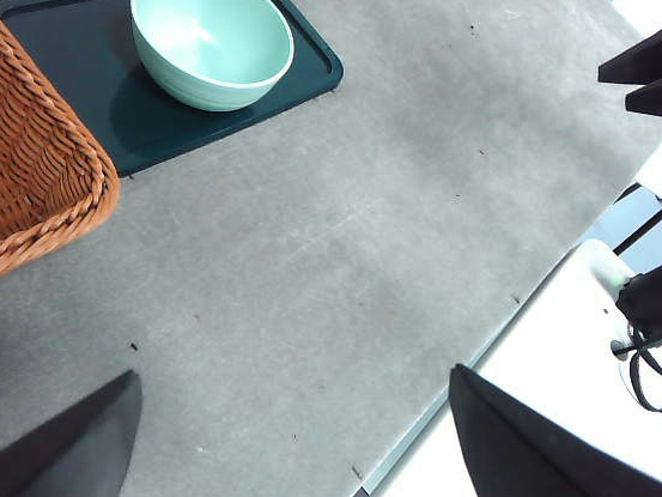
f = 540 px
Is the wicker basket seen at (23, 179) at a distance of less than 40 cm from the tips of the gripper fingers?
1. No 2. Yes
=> 2.
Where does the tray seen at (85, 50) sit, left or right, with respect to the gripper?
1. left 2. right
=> 1.
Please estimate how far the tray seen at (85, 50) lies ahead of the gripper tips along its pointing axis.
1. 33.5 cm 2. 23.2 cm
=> 1.
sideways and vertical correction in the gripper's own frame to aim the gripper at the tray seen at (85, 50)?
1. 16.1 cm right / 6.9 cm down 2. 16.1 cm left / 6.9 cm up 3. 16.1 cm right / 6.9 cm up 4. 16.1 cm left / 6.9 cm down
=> 2.
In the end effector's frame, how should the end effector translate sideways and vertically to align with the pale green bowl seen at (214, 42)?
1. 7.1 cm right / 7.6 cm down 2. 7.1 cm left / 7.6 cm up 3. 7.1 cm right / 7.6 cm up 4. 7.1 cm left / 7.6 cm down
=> 2.
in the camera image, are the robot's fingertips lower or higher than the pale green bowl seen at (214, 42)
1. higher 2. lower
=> 2.
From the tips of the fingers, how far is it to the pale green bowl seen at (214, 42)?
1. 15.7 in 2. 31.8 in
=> 1.
